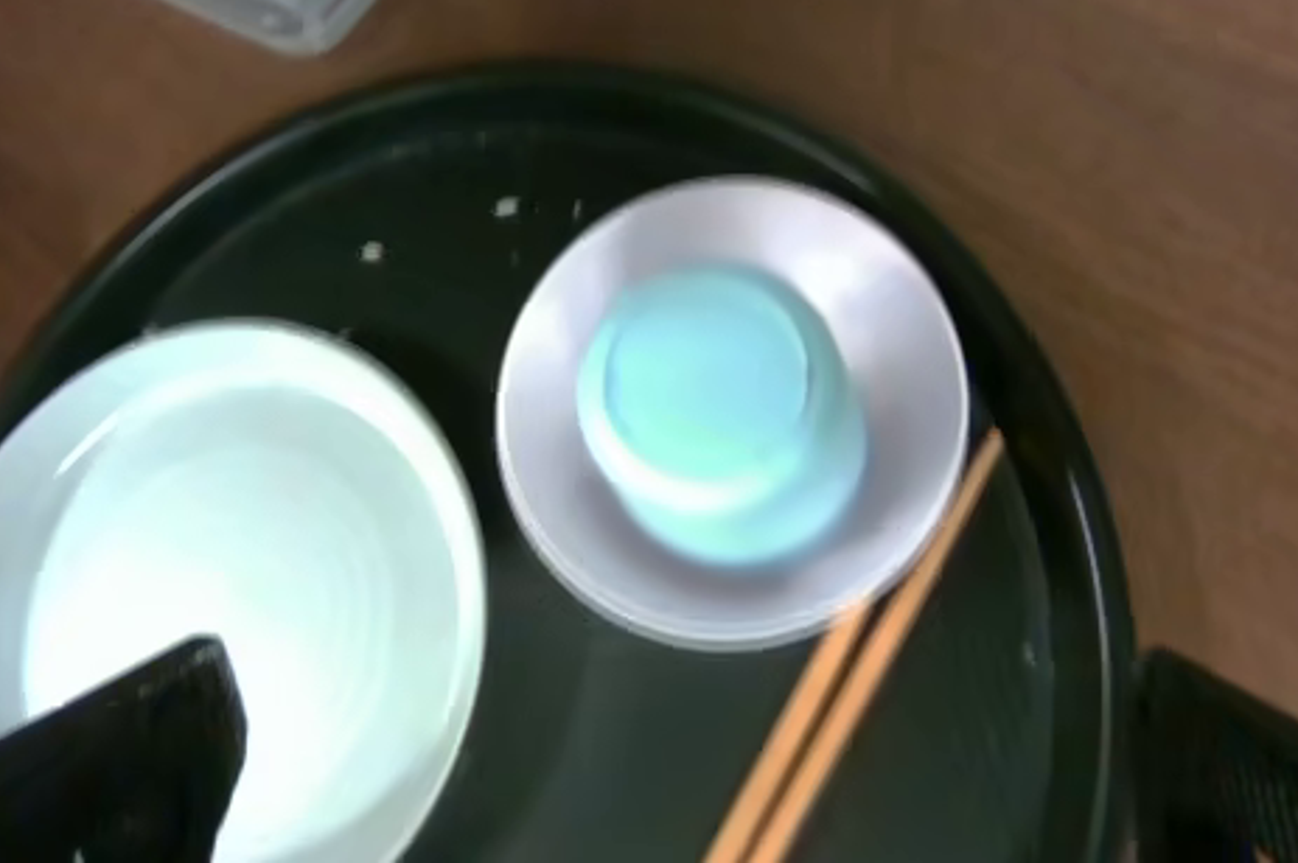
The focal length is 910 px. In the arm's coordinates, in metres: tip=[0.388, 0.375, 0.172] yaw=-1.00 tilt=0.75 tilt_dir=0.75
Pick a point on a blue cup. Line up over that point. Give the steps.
Blue cup: at (719, 402)
Spot straight below the gripper: (764, 664)
Gap right in the image ≈ -0.003 m
Gap up in the image ≈ 0.053 m
Image right, in the arm's axes = (cos(yaw), sin(yaw)) = (cos(-1.00), sin(-1.00)) = (0.540, -0.841)
Image up, in the arm's axes = (-sin(yaw), cos(yaw)) = (0.841, 0.540)
Move = gap right × image right + gap up × image up = -0.003 × (0.540, -0.841) + 0.053 × (0.841, 0.540) = (0.043, 0.031) m
New position = tip + move = (0.388, 0.375) + (0.043, 0.031) = (0.431, 0.406) m
Distance to move = √(0.043² + 0.031²) = 0.053 m
Lined up before moving (within 0.02 m)? 0.053 ≥ 0.02, so no
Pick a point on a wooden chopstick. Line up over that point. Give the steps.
Wooden chopstick: at (758, 802)
Spot straight below the gripper: (764, 664)
Gap right in the image ≈ -0.002 m
Gap up in the image ≈ -0.036 m
Image right, in the arm's axes = (cos(yaw), sin(yaw)) = (cos(-1.00), sin(-1.00)) = (0.540, -0.841)
Image up, in the arm's axes = (-sin(yaw), cos(yaw)) = (0.841, 0.540)
Move = gap right × image right + gap up × image up = -0.002 × (0.540, -0.841) + (-0.036) × (0.841, 0.540) = (-0.031, -0.018) m
New position = tip + move = (0.388, 0.375) + (-0.031, -0.018) = (0.357, 0.357) m
Distance to move = √((-0.031)² + (-0.018)²) = 0.036 m
Lined up before moving (within 0.02 m)? 0.036 ≥ 0.02, so no
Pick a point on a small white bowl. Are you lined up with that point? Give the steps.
Small white bowl: at (220, 497)
Spot straight below the gripper: (764, 664)
Gap right in the image ≈ -0.176 m
Gap up in the image ≈ 0.049 m
Image right, in the arm's axes = (cos(yaw), sin(yaw)) = (cos(-1.00), sin(-1.00)) = (0.540, -0.841)
Image up, in the arm's axes = (-sin(yaw), cos(yaw)) = (0.841, 0.540)
Move = gap right × image right + gap up × image up = -0.176 × (0.540, -0.841) + 0.049 × (0.841, 0.540) = (-0.054, 0.174) m
New position = tip + move = (0.388, 0.375) + (-0.054, 0.174) = (0.334, 0.549) m
Distance to move = √((-0.054)² + 0.174²) = 0.182 m
Lined up (within 0.02 m)? 0.182 ≥ 0.02, so no
